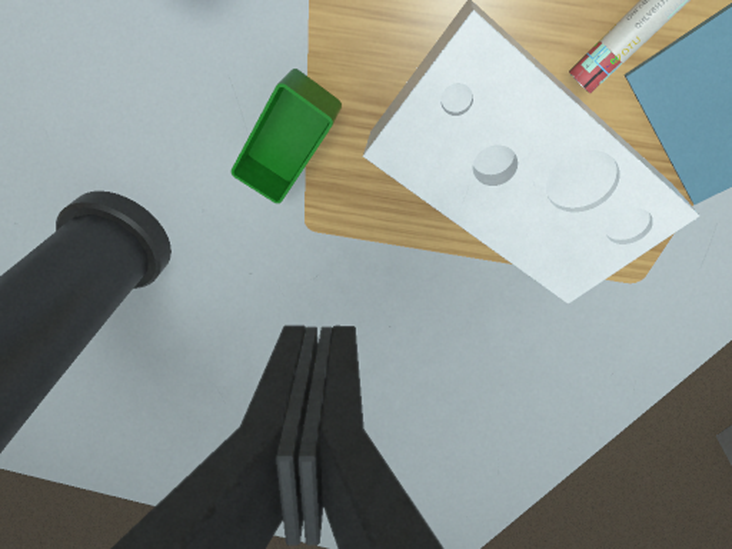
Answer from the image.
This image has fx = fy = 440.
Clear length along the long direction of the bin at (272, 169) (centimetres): 7 cm
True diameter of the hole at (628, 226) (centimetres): 3 cm
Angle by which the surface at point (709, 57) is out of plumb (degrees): 90°
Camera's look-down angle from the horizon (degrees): 51°
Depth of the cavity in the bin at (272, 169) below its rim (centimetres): 3 cm
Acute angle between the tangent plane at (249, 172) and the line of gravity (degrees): 0°
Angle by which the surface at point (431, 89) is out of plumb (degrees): 90°
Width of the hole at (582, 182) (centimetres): 4 cm
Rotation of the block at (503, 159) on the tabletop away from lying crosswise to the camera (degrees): 35°
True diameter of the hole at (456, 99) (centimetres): 2 cm
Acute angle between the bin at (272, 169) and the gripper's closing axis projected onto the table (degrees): 56°
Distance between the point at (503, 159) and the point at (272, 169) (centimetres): 16 cm
